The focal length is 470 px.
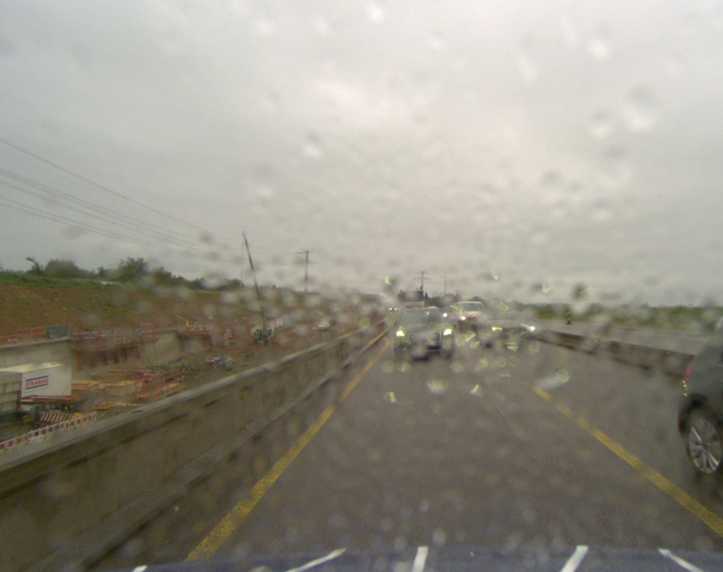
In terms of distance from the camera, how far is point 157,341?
58.5 m

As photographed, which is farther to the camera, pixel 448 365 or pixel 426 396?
pixel 448 365

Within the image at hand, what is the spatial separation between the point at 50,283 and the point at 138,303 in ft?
40.6

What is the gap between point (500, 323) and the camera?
16820 millimetres

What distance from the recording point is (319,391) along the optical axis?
8850 mm

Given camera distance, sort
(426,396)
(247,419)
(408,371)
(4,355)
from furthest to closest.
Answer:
(4,355) → (408,371) → (426,396) → (247,419)

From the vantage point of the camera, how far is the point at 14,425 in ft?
86.7

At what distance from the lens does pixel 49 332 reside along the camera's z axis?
150ft

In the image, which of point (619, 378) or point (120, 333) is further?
point (120, 333)

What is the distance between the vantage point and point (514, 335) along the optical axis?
16.2 meters

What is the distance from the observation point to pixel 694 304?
38680 millimetres

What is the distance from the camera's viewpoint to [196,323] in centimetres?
7818

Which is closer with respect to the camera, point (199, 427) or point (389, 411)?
point (199, 427)

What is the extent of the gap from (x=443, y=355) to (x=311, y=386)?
6.25 meters

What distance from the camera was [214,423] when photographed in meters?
4.79

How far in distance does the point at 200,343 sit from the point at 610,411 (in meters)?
72.6

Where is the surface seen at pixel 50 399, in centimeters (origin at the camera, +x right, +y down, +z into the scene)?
(-1814, 685, 3069)

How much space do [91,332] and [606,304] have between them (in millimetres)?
57491

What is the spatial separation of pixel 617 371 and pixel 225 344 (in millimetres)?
78067

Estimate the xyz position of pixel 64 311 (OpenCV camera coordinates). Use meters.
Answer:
(-31.67, 2.96, 56.47)

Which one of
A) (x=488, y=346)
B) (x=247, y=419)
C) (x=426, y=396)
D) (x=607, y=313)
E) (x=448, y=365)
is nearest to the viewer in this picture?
(x=247, y=419)

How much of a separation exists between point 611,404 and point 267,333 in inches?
2900

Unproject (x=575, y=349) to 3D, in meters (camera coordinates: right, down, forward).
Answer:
(7.37, 2.11, 15.03)
